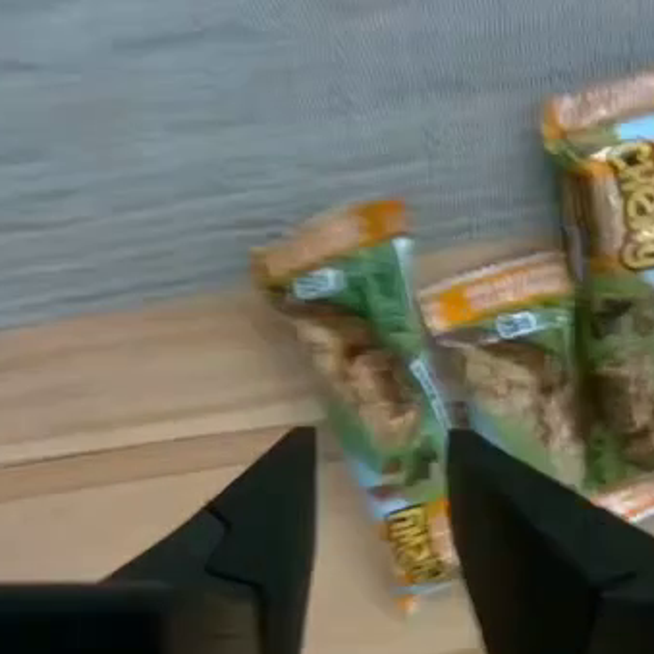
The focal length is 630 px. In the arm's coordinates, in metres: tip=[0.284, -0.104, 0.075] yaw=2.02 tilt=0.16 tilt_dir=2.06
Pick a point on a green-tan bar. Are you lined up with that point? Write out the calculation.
Green-tan bar: pixel (379, 394)
Spot straight below the gripper: (334, 350)
Gap right in the picture ≈ 0.011 m
Gap up in the picture ≈ -0.012 m
Picture right, in the arm's axes = (cos(yaw), sin(yaw)) = (cos(2.02), sin(2.02)) = (-0.434, 0.901)
Picture up, in the arm's axes = (-sin(yaw), cos(yaw)) = (-0.901, -0.434)
Move = gap right × picture right + gap up × picture up = 0.011 × (-0.434, 0.901) + (-0.012) × (-0.901, -0.434) = (0.006, 0.015) m
New position = tip + move = (0.284, -0.104) + (0.006, 0.015) = (0.290, -0.089) m
Length of the move = √(0.006² + 0.015²) = 0.016 m
Lined up (within 0.02 m)? 0.016 < 0.02, so yes
